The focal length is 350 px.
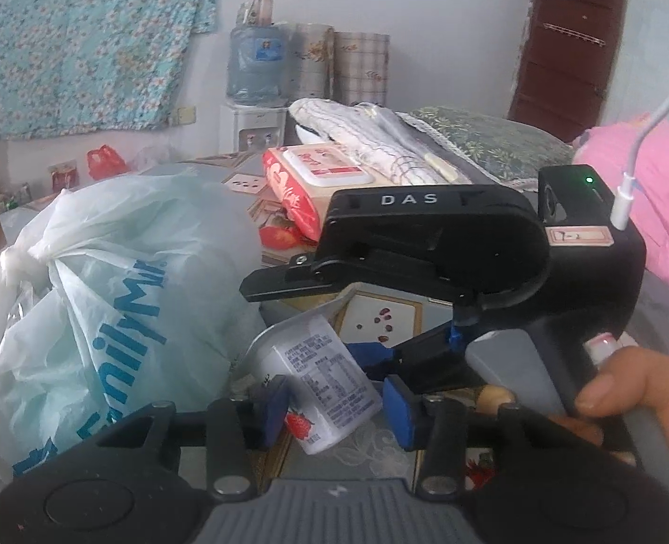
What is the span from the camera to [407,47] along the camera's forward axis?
1.692m

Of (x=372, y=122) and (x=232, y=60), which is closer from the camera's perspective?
(x=372, y=122)

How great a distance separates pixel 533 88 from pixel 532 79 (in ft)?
0.252

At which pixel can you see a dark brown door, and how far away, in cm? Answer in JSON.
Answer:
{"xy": [569, 54], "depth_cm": 172.9}

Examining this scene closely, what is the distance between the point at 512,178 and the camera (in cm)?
50.0

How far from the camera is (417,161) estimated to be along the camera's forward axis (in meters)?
0.396

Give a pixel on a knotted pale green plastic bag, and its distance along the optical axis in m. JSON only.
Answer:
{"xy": [98, 285], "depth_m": 0.131}

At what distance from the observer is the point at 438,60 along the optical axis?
1.819m

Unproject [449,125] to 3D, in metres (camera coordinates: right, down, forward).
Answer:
(0.205, -0.268, 0.576)

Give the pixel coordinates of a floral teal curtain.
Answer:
(79,49)

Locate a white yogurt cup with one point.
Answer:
[324,380]

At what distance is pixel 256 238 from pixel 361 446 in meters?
0.148

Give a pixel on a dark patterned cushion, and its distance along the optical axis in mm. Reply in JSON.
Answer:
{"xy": [489, 139], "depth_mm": 556}

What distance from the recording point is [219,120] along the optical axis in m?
1.559

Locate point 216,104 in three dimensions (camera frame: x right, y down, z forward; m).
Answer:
(-0.579, -0.840, 1.538)

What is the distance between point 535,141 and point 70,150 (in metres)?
1.888

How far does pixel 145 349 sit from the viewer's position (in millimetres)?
124

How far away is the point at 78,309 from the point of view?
0.120 m

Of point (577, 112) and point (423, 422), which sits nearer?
point (423, 422)

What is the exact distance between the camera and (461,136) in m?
0.552

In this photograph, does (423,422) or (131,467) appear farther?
(423,422)

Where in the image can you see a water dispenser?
(256, 96)

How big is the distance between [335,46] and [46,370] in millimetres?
1799
